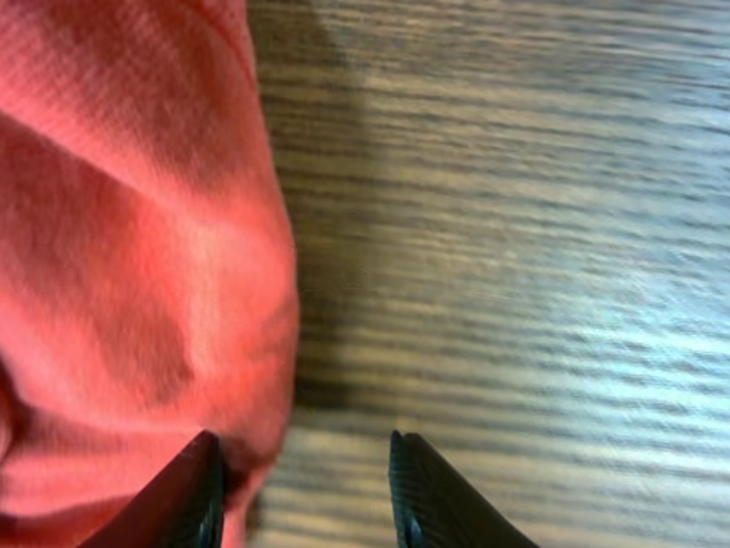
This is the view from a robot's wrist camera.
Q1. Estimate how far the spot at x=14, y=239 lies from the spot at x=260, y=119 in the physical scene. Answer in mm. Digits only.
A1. 48

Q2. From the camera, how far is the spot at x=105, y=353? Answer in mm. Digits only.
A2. 86

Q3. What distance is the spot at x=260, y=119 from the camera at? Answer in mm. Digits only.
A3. 73

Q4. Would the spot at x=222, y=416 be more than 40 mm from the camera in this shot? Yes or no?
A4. yes

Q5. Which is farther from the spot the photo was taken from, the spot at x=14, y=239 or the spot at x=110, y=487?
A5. spot at x=110, y=487

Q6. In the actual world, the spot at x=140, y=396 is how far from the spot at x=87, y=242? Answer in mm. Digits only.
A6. 30

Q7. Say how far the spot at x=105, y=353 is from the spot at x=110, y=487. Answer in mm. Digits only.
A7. 35

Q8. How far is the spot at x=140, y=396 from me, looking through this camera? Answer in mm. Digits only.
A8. 88

